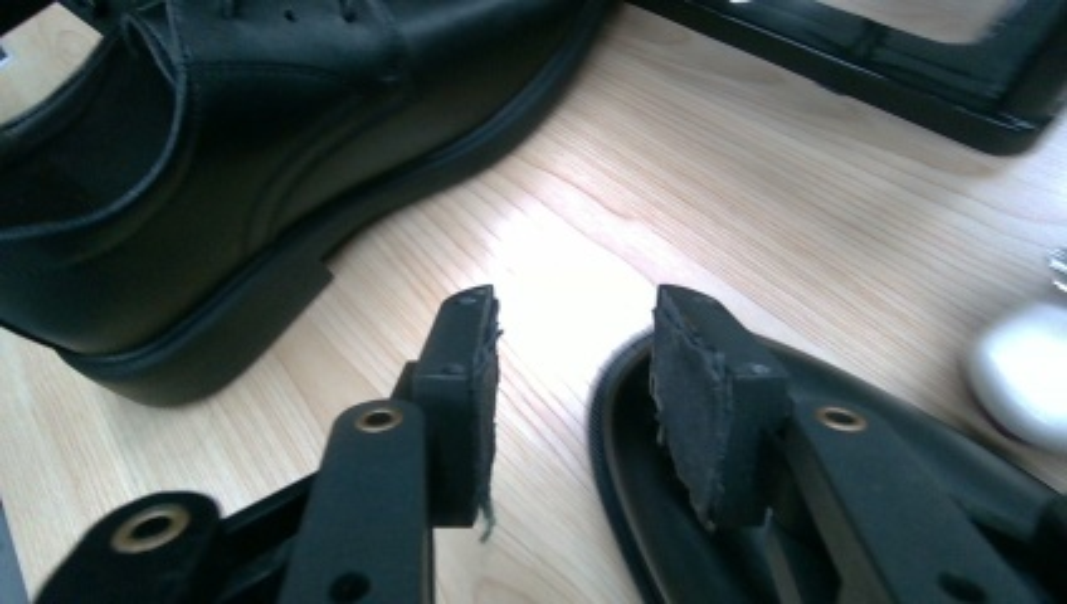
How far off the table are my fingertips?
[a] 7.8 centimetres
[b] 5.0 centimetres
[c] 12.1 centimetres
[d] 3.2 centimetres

a

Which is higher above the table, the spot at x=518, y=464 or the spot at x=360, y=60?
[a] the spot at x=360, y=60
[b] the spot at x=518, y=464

a

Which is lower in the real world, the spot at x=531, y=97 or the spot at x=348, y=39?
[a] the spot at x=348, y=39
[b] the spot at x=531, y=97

b

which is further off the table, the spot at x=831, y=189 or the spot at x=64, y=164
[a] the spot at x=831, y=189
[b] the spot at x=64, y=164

b

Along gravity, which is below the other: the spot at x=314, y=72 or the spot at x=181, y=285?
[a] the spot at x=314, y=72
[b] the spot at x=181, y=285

b

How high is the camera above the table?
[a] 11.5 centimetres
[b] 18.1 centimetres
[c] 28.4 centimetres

b

